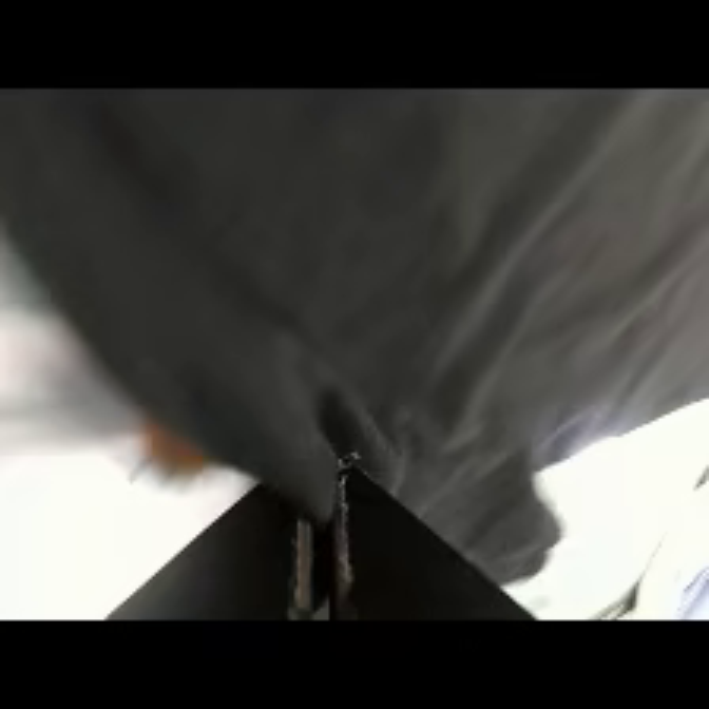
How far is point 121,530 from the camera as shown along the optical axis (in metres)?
0.168

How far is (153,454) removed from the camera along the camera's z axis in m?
0.165

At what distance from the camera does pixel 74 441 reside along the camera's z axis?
0.486 feet

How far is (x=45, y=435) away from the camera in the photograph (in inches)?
5.62

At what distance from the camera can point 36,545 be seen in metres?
0.152

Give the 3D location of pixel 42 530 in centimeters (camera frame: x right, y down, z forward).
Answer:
(-5.7, 3.3, 15.2)

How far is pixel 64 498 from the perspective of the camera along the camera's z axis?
0.500 feet

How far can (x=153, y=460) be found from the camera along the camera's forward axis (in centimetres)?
16.6

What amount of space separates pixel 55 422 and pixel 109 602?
0.054 meters

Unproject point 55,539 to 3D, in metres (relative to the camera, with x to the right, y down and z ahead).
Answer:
(-0.056, 0.035, 0.155)

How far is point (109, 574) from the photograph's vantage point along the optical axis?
0.562 ft

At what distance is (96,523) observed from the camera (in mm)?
162

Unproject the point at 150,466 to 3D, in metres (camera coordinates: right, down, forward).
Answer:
(-0.039, 0.022, 0.166)
